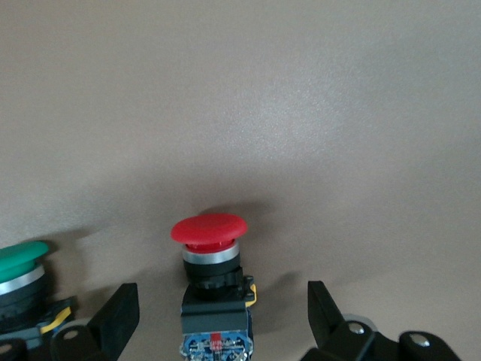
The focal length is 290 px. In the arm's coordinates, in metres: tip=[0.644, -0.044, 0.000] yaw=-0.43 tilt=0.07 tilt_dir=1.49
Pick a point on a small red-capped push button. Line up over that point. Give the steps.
Small red-capped push button: at (209, 260)
Going straight down, the gripper lands at: (223, 287)
Gap right in the picture ≈ -0.006 m
Gap up in the picture ≈ 0.019 m
Picture right, in the arm's axes = (cos(yaw), sin(yaw)) = (cos(-0.43), sin(-0.43)) = (0.909, -0.417)
Picture up, in the arm's axes = (-sin(yaw), cos(yaw)) = (0.417, 0.909)
Move = gap right · picture right + gap up · picture up = -0.006 · (0.909, -0.417) + 0.019 · (0.417, 0.909) = (0.002, 0.020) m
Goal = tip + move = (0.644, -0.044) + (0.002, 0.020) = (0.646, -0.024) m
Length of the move = √(0.002² + 0.020²) = 0.02010 m
Lined up to begin with (within 0.02 m)? 0.02010 ≥ 0.02, so no
